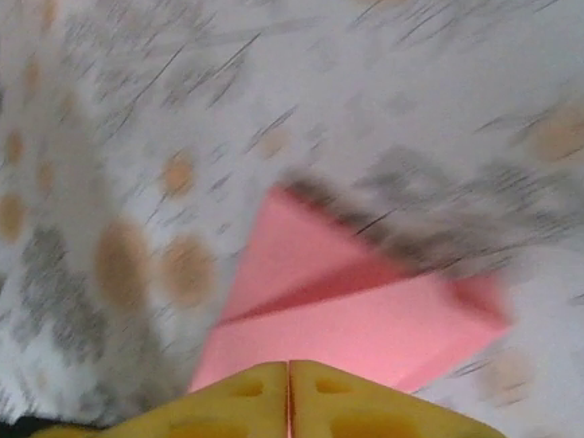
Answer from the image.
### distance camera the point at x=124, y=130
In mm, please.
Looks like 229 mm.

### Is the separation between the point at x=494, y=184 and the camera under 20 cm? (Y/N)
Y

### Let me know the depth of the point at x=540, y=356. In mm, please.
Roughly 131 mm from the viewpoint.

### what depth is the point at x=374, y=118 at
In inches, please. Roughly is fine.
The camera is 6 in from the point at x=374, y=118.

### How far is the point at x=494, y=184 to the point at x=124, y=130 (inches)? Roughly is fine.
That's roughly 6 in.

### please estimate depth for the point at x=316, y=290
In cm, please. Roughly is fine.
It's roughly 16 cm from the lens.

